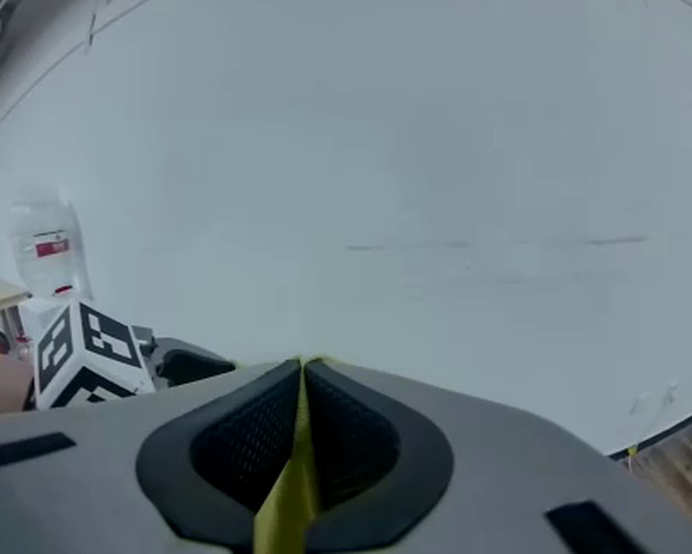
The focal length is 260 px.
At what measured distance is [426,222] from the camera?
0.643 m

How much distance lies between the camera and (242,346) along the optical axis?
80.5cm

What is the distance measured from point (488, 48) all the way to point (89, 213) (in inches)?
61.06

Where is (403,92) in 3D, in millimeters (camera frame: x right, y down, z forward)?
(159, -461, 551)

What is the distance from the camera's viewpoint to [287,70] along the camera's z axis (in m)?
0.554

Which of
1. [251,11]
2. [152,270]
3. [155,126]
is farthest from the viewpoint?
[152,270]

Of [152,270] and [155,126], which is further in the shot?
[152,270]

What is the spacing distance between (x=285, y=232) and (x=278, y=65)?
1.588ft

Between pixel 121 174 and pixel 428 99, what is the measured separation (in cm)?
106.4

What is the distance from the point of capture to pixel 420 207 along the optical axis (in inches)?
24.98

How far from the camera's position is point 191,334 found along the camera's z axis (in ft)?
2.704

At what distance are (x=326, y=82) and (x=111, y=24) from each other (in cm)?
111.0

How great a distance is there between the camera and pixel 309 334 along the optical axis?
0.763 metres

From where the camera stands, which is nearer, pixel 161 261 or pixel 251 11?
pixel 251 11

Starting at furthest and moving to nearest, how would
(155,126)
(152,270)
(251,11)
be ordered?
(152,270)
(155,126)
(251,11)

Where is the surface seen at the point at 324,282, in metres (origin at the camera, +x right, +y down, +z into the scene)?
(-0.058, 0.015, 0.715)

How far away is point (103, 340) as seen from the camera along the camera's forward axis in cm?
14.7

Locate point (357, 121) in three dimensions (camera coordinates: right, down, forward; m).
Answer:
(0.036, -0.394, 0.586)

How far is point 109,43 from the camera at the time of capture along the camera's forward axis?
0.533 meters

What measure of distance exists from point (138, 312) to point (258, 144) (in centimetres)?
80.9

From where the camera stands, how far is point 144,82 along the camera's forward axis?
0.584 metres

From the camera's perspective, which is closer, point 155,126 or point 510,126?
point 510,126

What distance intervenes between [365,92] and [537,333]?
0.828m
